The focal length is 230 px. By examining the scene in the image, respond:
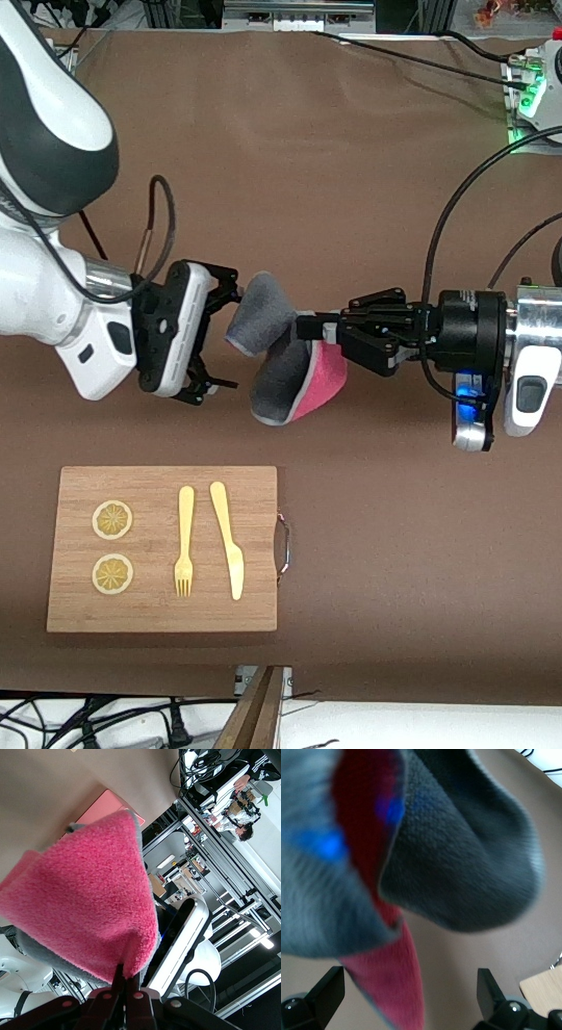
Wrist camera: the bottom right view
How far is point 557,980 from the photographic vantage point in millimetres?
378

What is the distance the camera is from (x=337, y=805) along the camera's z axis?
0.340 ft

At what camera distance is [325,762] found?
98 mm

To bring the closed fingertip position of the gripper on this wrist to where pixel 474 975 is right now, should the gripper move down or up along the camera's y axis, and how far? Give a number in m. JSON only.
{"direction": "down", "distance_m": 0.108}

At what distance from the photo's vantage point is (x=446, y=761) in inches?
4.79

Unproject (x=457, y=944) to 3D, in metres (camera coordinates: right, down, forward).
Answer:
(0.076, 0.118, 0.483)

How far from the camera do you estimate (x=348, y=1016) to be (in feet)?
1.60

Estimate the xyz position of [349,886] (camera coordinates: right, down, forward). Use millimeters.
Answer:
(-35, -2, 113)

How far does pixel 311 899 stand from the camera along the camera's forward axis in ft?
0.37

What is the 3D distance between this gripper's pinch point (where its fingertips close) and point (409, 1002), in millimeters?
30

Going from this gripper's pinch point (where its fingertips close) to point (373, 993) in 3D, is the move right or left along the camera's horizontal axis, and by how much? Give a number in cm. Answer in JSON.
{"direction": "left", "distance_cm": 2.8}

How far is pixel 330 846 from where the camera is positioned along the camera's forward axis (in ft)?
0.35

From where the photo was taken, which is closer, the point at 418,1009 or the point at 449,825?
the point at 449,825

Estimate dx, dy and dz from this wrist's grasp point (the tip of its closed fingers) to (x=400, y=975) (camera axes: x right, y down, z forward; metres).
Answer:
(-0.009, 0.002, -0.001)

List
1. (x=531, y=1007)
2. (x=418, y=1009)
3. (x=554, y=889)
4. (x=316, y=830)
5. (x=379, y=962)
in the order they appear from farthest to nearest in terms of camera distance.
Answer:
1. (x=554, y=889)
2. (x=531, y=1007)
3. (x=418, y=1009)
4. (x=379, y=962)
5. (x=316, y=830)

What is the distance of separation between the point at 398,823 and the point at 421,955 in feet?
1.39

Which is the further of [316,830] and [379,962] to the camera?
[379,962]

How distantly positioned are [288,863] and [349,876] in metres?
0.03

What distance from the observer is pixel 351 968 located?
0.15m

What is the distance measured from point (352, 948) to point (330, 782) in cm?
8.1

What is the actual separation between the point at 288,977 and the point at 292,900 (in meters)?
0.61

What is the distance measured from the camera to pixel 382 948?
14.3 centimetres

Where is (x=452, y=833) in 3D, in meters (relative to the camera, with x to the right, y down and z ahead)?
(0.017, -0.030, 0.119)

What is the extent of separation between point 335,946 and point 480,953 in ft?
1.27

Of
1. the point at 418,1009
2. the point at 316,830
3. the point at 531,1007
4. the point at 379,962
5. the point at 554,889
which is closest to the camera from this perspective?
the point at 316,830

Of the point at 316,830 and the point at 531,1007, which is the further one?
the point at 531,1007

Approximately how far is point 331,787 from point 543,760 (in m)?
0.73
